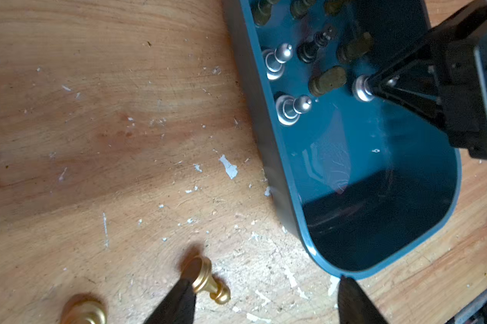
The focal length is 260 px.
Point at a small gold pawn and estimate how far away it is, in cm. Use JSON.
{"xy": [198, 270], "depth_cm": 17.6}
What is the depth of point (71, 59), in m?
0.172
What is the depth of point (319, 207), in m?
0.236
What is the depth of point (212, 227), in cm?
20.1
